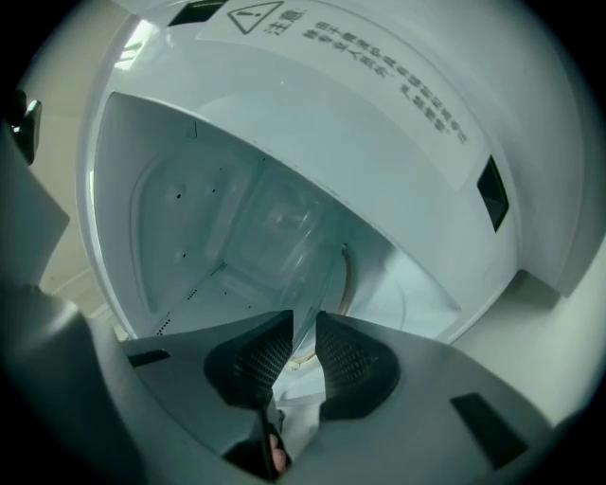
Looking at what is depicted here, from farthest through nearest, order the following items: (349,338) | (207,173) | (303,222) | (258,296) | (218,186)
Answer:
(258,296), (303,222), (218,186), (207,173), (349,338)

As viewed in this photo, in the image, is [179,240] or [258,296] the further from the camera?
[258,296]

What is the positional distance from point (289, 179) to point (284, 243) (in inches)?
5.17

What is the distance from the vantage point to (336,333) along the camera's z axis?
74mm

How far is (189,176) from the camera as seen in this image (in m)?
0.131

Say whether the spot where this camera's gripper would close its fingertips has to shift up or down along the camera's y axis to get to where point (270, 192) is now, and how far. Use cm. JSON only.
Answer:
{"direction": "up", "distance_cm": 14.5}

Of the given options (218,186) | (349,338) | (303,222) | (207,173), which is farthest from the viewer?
(303,222)

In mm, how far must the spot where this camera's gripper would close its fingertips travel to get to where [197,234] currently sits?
197

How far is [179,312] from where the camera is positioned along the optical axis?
0.601 feet

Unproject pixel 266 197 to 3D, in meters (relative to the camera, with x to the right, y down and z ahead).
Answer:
(-0.071, -0.084, 0.265)

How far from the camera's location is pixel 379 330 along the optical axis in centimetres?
6.6

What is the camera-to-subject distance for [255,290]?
1.083ft

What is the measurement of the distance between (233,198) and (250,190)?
37mm

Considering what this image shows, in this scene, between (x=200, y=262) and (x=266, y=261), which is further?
(x=266, y=261)

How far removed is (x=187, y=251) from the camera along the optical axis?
18.9 centimetres

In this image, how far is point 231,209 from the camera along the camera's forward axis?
9.74 inches

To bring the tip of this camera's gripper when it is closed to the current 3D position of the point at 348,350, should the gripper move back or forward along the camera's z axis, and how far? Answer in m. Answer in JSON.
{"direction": "back", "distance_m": 0.044}

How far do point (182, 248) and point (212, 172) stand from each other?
119 millimetres

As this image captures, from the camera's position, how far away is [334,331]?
77mm

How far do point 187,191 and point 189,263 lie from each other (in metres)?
0.133

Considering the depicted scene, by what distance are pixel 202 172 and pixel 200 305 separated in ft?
0.759

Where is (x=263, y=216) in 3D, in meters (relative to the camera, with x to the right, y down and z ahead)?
(-0.080, -0.050, 0.281)

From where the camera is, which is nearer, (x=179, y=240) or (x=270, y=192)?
(x=179, y=240)

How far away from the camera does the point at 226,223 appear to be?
260 mm

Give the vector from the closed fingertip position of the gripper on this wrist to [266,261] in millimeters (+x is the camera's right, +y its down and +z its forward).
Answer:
(-78, -5, 216)

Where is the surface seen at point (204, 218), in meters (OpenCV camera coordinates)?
(-0.154, -0.035, 0.195)

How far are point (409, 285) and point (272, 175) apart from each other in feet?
0.849
